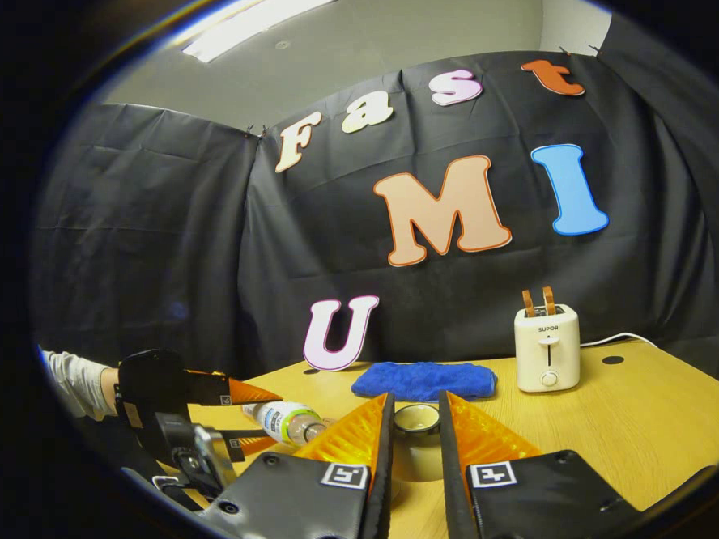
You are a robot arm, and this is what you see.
Please tell me the depth of the spot at (376, 367) as seen from the camera. Answer in cm. No need to be exact.
Answer:
66 centimetres.
distance camera the spot at (606, 312)
Answer in cm. No need to be exact.
Answer:
45 centimetres.
Farther one, the spot at (233, 117) or the spot at (529, 135)?
Answer:
The spot at (233, 117).
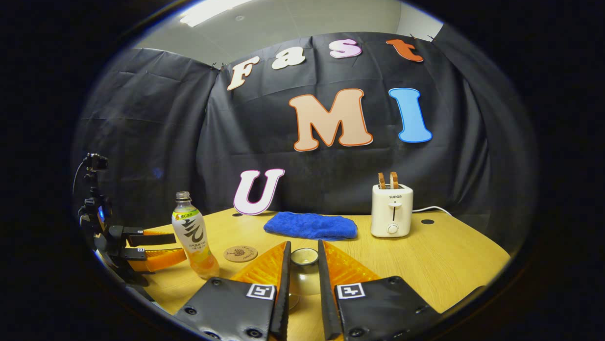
Please tell me the depth of the spot at (209, 121) as seen from the camera. Answer in cm. No need to be exact.
Answer:
99 centimetres.
distance camera the spot at (398, 171)
Answer in cm. No need to be exact.
Answer:
60 centimetres.
Farther one, the spot at (217, 91) or the spot at (248, 101)?
Answer:
The spot at (217, 91).
